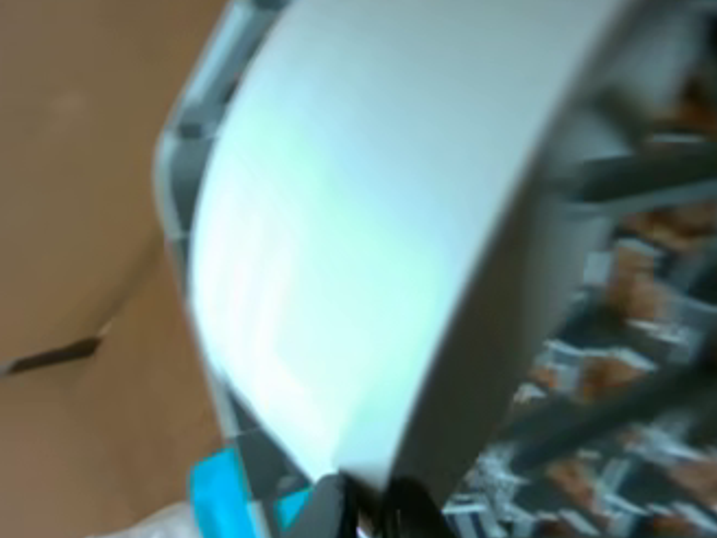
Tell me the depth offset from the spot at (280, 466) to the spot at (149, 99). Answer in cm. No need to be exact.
11 centimeters

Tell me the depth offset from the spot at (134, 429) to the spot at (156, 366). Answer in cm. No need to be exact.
-13 centimeters

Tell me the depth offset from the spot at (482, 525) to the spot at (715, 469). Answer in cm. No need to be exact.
-9 centimeters

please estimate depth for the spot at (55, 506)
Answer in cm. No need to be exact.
115 centimeters

